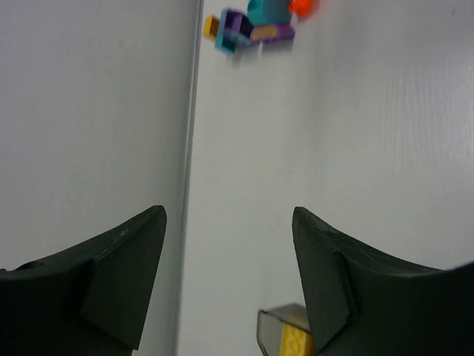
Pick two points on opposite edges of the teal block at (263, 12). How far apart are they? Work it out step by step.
Real size ≈ 6.1 cm
Edges: (247, 12), (289, 12)
Apparent size = 289 - 247 = 42 px
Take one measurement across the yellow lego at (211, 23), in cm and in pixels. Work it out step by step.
Real size ≈ 3.4 cm
Edges: (207, 37), (214, 16)
Apparent size = sqrt((214 - 207)^2 + (37 - 16)^2) = 22 px
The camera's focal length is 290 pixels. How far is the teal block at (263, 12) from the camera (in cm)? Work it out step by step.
Distance from the camera = focal length * real size / apparent size = 290 * 6.1 / 42 = 42.1 cm
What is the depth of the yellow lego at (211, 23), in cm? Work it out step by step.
Distance from the camera = focal length * real size / apparent size = 290 * 3.4 / 22 = 44.8 cm
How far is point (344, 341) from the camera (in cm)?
7.8
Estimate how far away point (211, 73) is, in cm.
56.2
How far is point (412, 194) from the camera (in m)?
0.285
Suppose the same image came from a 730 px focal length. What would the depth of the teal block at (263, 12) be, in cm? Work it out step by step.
Distance from the camera = focal length * real size / apparent size = 730 * 6.1 / 42 = 106.0 cm
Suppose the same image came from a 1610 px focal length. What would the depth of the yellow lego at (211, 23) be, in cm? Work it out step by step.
Distance from the camera = focal length * real size / apparent size = 1610 * 3.4 / 22 = 248.8 cm
